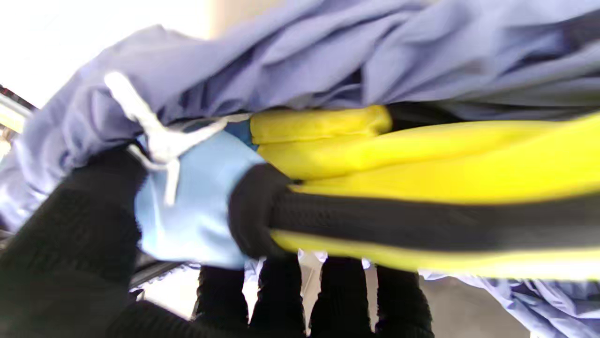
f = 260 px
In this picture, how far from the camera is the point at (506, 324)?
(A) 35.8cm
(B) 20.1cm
A
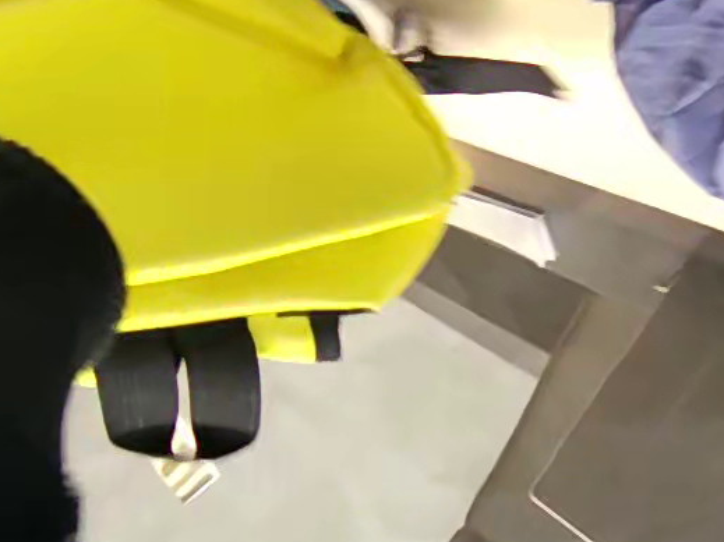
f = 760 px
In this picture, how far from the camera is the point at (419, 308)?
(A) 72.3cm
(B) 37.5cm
A
